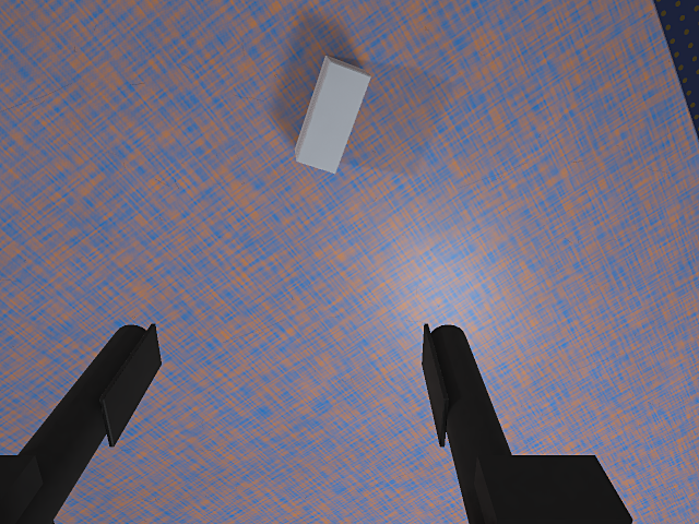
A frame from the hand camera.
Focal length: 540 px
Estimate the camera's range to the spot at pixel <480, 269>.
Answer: 44.7 cm
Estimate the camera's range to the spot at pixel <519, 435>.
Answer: 54.2 cm
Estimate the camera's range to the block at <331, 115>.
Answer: 34.3 cm
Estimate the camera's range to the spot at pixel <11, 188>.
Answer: 36.9 cm
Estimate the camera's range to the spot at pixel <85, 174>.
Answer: 37.1 cm
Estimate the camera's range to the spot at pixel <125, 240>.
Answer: 39.6 cm
